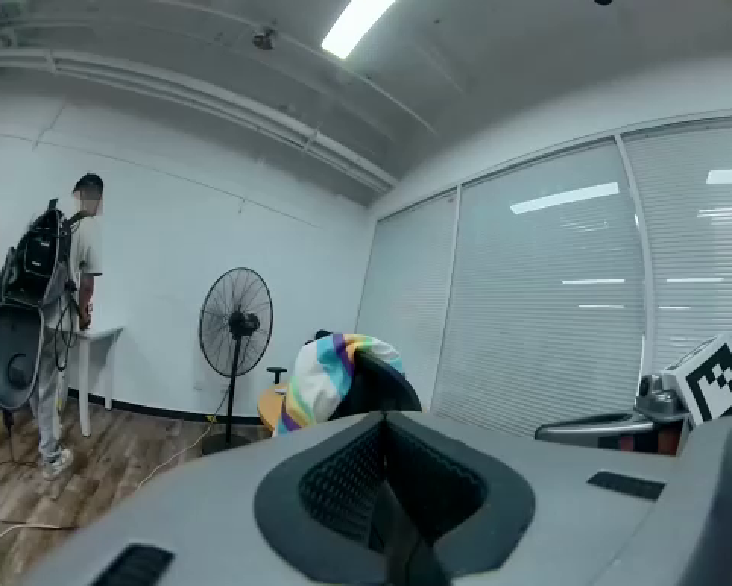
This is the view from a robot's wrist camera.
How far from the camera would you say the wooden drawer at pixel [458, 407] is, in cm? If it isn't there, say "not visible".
not visible

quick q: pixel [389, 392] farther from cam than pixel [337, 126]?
no

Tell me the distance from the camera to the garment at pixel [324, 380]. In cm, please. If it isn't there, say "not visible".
Around 38 centimetres.

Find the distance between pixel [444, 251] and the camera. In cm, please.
Maybe 158 centimetres.

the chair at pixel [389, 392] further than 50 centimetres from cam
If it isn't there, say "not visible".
no

